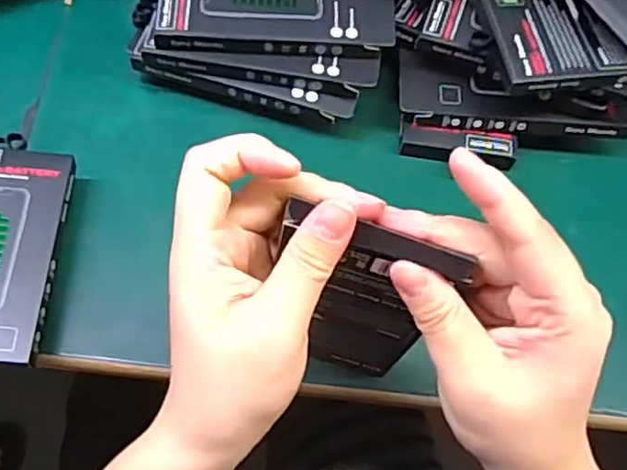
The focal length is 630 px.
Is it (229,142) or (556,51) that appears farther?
(556,51)

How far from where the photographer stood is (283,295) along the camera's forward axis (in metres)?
0.23

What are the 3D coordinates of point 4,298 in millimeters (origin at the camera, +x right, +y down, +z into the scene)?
(-166, 34, 327)

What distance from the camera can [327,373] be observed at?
1.155 ft

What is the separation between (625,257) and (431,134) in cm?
14.6

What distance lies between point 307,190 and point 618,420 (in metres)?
0.24

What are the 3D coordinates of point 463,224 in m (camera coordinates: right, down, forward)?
(0.058, -0.004, 0.250)

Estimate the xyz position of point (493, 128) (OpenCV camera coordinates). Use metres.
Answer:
(0.117, -0.069, 0.429)

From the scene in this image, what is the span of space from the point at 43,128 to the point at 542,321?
328 millimetres

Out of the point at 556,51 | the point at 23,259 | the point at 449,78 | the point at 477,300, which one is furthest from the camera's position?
the point at 449,78

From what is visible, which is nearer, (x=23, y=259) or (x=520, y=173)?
(x=23, y=259)

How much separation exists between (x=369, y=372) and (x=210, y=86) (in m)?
0.21

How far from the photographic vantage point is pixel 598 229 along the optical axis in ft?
1.39

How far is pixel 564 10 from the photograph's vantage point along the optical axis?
0.41 meters

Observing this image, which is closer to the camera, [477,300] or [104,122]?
[477,300]

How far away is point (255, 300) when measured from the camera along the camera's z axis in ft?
0.77

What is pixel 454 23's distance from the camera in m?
0.42

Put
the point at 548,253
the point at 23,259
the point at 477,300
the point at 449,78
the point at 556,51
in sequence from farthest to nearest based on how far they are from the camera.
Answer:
the point at 449,78 → the point at 556,51 → the point at 23,259 → the point at 477,300 → the point at 548,253

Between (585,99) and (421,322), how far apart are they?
242 mm

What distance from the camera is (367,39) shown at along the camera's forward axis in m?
0.41

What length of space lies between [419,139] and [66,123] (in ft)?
0.77

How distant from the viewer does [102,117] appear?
424mm

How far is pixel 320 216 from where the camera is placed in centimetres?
23.5
